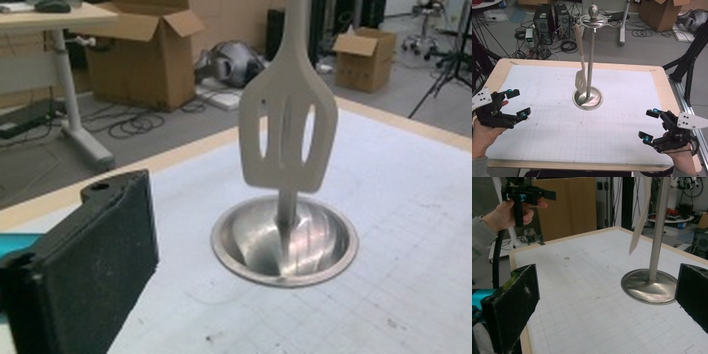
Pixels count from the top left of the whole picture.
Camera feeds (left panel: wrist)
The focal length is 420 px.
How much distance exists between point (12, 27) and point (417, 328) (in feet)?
4.826

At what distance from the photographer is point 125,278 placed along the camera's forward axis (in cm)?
8.3

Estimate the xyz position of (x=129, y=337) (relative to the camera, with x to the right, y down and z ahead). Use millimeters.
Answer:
(-78, 120, 327)

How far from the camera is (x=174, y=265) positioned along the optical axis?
0.397 m

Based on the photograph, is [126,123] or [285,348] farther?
[126,123]

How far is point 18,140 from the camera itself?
6.993 feet

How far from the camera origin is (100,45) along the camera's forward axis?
2.386 meters

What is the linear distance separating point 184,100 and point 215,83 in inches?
11.86

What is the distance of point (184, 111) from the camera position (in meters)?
2.451

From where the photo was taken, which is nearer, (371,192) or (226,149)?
(371,192)

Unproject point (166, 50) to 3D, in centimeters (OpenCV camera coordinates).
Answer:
(-36.1, -68.3, 230.9)

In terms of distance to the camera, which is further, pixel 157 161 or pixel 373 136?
pixel 373 136

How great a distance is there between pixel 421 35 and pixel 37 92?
339.5cm

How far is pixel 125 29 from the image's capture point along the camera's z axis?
2213 millimetres

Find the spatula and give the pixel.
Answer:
(287,131)

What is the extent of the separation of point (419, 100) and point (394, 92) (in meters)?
0.197

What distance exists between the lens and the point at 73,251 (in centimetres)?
6.6

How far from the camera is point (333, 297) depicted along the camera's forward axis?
35.3 cm
